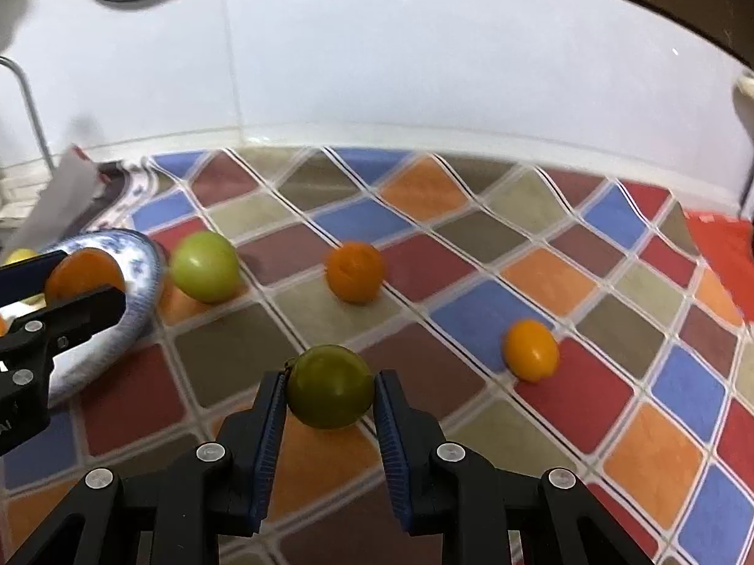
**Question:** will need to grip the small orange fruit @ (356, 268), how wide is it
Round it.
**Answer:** That'd be about 4 cm.

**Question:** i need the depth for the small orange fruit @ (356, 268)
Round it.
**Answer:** 24 cm or so.

